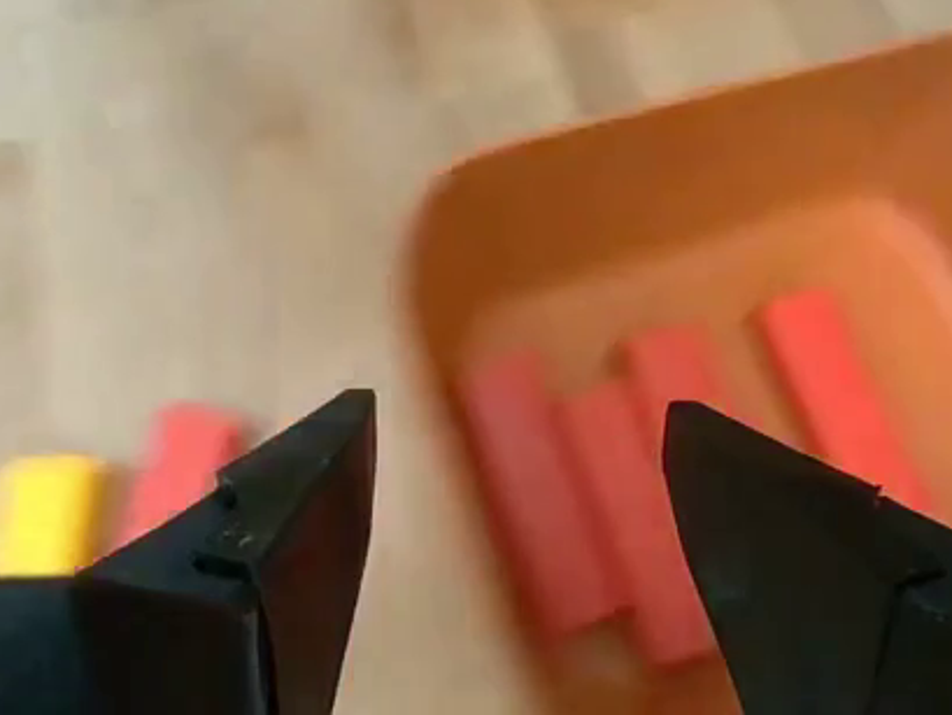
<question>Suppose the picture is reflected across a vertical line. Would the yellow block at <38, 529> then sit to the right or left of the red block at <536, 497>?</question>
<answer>Right</answer>
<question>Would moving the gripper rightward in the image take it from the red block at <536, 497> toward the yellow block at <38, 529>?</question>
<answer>No</answer>
